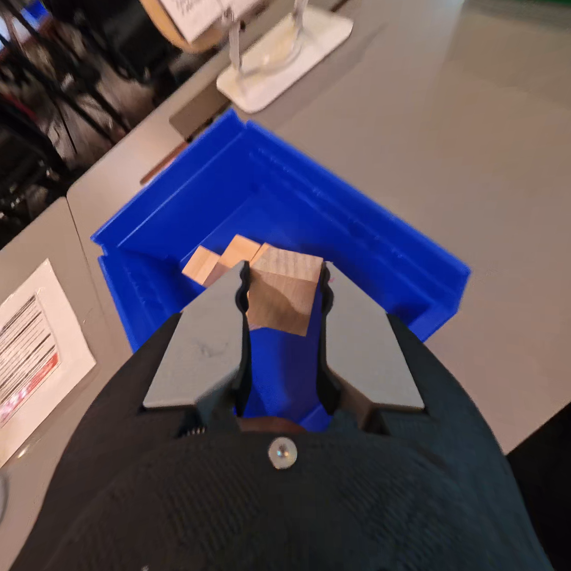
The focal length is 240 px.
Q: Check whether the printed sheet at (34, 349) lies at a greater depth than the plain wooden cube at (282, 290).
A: yes
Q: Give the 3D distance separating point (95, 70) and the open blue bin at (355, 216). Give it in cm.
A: 404.4
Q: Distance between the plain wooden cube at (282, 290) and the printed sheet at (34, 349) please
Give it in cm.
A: 48.7
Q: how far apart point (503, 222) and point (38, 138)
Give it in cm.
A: 233.6
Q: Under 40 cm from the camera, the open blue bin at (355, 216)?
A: yes
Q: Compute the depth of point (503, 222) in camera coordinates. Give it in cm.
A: 23.5
